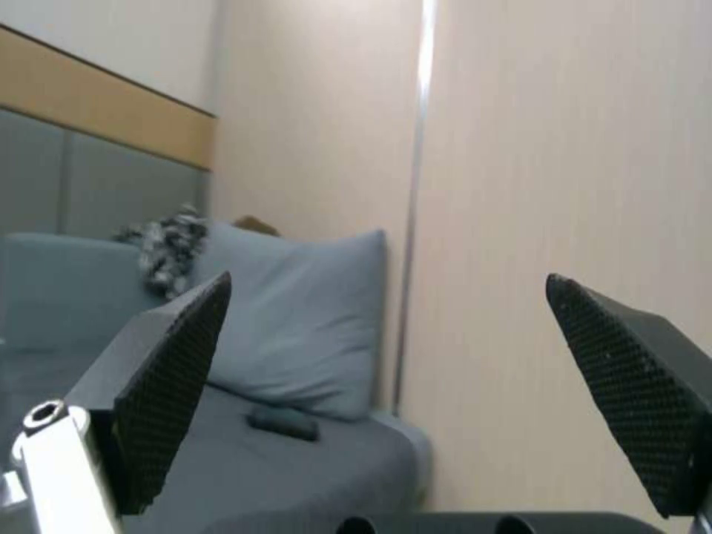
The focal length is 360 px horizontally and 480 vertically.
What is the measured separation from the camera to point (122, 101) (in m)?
1.48

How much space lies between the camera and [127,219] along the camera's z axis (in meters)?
1.51

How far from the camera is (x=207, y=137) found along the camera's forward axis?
163.4 cm

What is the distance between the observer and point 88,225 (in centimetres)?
143.9

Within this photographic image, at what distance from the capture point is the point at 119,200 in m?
1.48

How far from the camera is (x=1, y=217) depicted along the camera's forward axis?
1283mm

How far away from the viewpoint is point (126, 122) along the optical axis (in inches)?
58.09

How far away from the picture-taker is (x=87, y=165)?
142.6 centimetres
